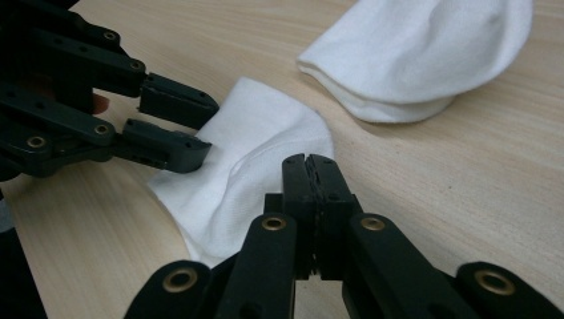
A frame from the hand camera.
Do you think the surface at (540,243) or the surface at (406,130) is closer to the camera? -> surface at (540,243)
Do you think the surface at (483,243) or the surface at (87,17) is closer to the camera? -> surface at (483,243)
Do you think the surface at (184,197) or the surface at (281,16) is closer to the camera? -> surface at (184,197)
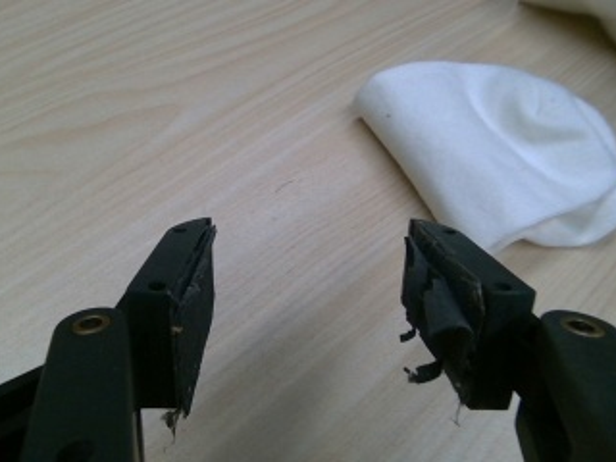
Do you think the surface at (409,102) or the surface at (166,372) is closer to the camera? -> surface at (166,372)
Do you think the surface at (543,362) or the surface at (482,104) is closer to the camera? -> surface at (543,362)
Do you think the surface at (216,412) or the surface at (220,168) is closer to the camera? -> surface at (216,412)
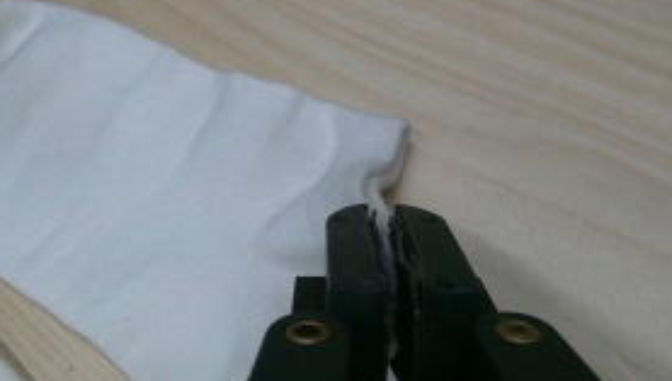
Do you think the surface at (513,30) or the surface at (253,302) is closer to the camera? -> surface at (253,302)
Do you think the surface at (648,44) or the surface at (309,27) is closer to the camera? -> surface at (648,44)
